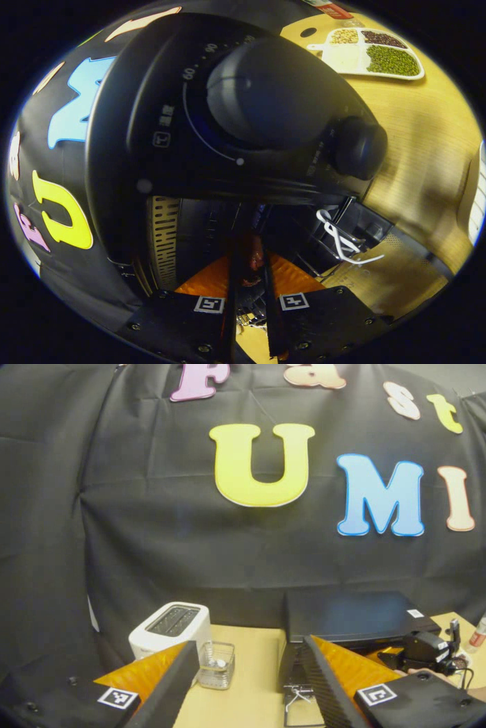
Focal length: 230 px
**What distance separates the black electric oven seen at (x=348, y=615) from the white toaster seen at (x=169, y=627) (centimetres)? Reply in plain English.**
Best guess: 39.7 cm.

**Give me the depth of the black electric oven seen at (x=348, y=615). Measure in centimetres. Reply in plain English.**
That's 43.4 cm.

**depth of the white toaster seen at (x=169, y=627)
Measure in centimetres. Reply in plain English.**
The white toaster seen at (x=169, y=627) sits about 44.5 cm away.

